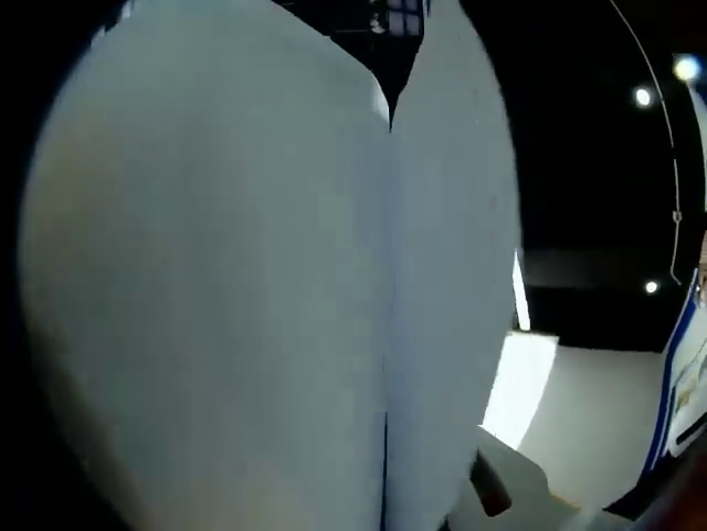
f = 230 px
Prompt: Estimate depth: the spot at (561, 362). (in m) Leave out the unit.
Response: 1.92

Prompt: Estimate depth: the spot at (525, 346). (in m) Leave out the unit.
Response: 2.45

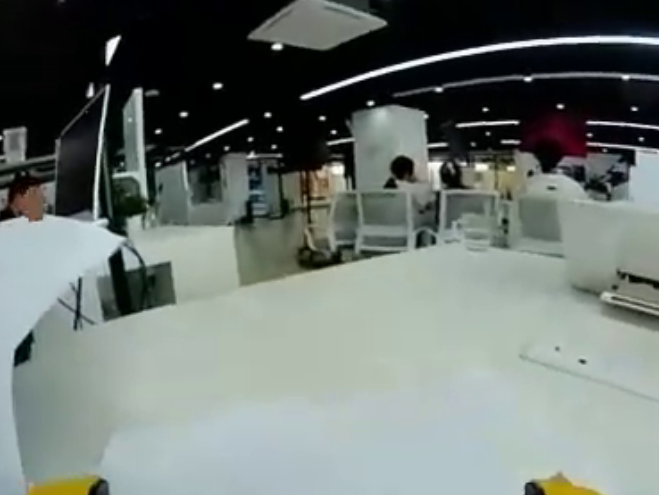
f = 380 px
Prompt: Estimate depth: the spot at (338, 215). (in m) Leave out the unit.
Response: 3.36

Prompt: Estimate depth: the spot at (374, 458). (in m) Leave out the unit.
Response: 0.19

